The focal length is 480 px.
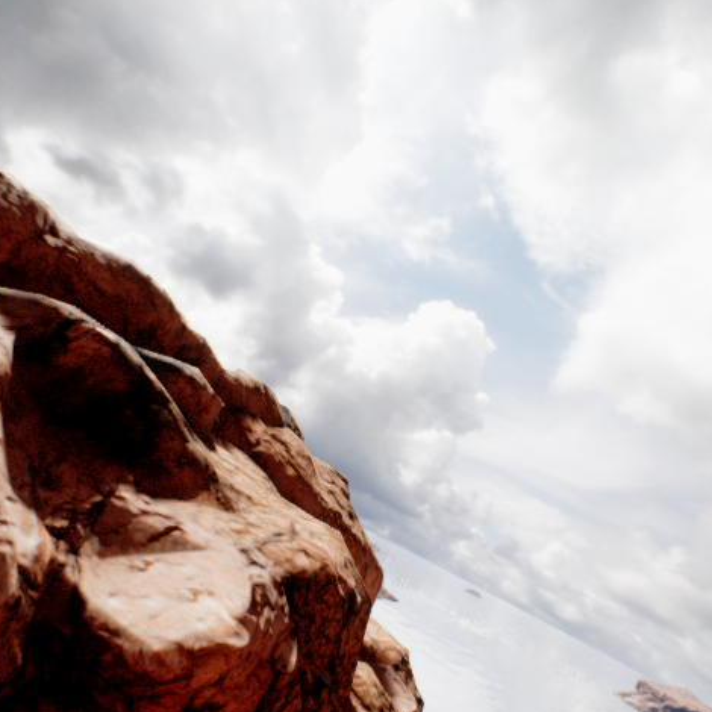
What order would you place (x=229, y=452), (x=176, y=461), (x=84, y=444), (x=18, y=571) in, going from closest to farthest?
1. (x=18, y=571)
2. (x=84, y=444)
3. (x=176, y=461)
4. (x=229, y=452)

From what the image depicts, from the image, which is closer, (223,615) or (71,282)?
(223,615)

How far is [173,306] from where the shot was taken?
27.4m

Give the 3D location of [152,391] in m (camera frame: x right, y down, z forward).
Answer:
(-8.96, 1.69, 21.07)

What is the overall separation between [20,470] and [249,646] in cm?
852

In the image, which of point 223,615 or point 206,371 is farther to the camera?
point 206,371

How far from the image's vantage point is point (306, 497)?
33660 millimetres

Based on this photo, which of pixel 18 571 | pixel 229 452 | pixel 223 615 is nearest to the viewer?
pixel 18 571

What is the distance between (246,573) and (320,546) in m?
5.37

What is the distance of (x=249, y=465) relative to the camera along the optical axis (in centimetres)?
2894

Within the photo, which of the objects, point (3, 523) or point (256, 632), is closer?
point (3, 523)

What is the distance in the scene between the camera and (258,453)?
103ft

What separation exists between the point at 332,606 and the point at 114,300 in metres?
17.9

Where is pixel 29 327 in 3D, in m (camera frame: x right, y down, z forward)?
(-12.38, -0.93, 18.41)

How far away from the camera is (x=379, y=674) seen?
39022 millimetres

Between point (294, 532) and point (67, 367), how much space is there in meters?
11.7

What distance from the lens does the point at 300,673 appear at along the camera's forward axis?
1660 centimetres

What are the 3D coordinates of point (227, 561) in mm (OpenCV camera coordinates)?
(-4680, 7522, 16833)

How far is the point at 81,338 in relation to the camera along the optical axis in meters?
18.5

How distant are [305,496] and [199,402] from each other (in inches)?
476

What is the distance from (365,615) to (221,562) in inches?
360

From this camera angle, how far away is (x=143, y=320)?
83.3 feet

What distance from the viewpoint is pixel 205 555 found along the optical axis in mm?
16625
